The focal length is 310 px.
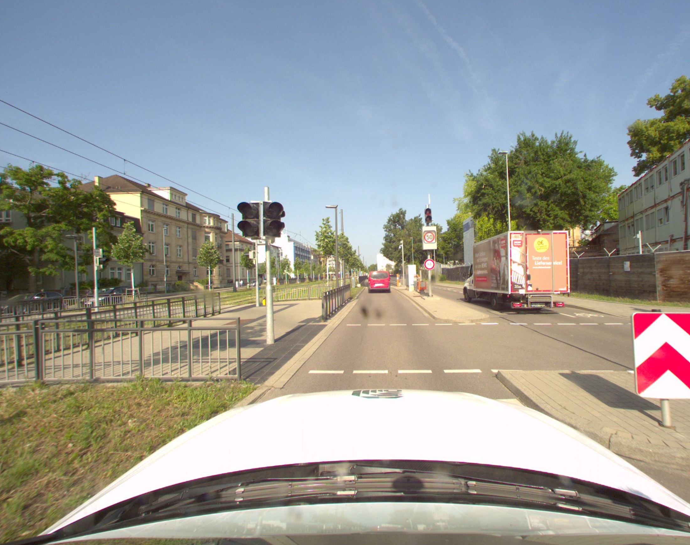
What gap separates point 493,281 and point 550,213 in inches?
878

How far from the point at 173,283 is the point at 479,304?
180ft

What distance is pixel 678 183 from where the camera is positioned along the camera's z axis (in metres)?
17.5

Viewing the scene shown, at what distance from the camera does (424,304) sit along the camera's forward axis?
13844 millimetres

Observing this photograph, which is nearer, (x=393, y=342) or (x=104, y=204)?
(x=393, y=342)

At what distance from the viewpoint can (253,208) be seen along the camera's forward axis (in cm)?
676

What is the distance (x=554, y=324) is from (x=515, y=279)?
2208mm

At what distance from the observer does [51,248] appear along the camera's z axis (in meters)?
30.7

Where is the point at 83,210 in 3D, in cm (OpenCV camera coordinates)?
(-2744, -646, 3517)

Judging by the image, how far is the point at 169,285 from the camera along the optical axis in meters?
58.7

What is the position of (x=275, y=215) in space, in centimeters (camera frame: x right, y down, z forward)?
(-146, -120, 675)

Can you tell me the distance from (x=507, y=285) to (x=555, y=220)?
23.2 m

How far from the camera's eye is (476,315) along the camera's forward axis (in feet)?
32.2

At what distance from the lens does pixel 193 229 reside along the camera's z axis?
66602 mm

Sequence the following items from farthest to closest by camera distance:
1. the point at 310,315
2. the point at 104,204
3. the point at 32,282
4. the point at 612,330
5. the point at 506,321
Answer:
the point at 104,204 > the point at 32,282 > the point at 310,315 > the point at 506,321 > the point at 612,330

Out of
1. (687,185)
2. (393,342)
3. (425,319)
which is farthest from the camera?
(687,185)

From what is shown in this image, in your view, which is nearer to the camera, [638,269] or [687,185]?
[638,269]

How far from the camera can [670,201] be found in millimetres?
18514

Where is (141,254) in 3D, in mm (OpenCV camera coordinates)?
(-14495, -1261, 23477)

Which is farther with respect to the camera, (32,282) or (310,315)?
(32,282)

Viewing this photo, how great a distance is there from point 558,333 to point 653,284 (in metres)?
8.90

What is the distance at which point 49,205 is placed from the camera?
3623 cm

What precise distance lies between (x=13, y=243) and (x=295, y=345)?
1466 inches
